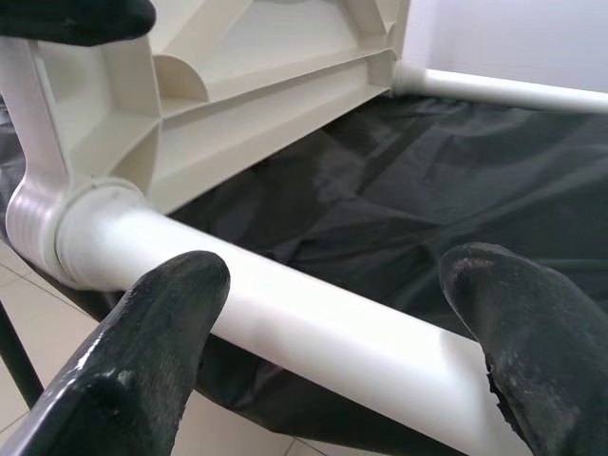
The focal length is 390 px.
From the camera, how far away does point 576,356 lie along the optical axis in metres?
0.060

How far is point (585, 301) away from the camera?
70 mm

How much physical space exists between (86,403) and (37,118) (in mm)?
127

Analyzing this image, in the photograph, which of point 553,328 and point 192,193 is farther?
point 192,193

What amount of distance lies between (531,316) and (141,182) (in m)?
0.170

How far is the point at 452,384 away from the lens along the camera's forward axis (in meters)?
0.103

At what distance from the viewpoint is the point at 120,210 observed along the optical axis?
162 mm

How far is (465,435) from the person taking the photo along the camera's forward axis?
3.81 inches

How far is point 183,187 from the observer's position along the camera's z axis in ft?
0.751

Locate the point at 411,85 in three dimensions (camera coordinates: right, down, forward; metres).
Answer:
(0.135, -0.172, 0.479)

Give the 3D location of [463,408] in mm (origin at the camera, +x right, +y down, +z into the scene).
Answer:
(41, 48, 98)

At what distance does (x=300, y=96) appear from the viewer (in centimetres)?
33.8

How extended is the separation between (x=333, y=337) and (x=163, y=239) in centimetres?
7.4

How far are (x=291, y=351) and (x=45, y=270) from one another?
0.371ft

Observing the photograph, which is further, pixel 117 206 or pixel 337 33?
pixel 337 33

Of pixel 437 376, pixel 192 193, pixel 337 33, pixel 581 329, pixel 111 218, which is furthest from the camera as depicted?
pixel 337 33

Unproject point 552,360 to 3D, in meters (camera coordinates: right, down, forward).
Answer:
(0.040, 0.022, 0.062)

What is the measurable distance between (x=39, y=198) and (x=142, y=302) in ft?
0.397

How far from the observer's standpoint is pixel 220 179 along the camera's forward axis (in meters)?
0.252

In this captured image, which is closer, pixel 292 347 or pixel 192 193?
pixel 292 347

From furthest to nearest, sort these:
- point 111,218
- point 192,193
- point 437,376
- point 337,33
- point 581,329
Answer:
point 337,33 → point 192,193 → point 111,218 → point 437,376 → point 581,329

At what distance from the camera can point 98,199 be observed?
0.521ft

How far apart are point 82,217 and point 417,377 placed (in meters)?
0.141
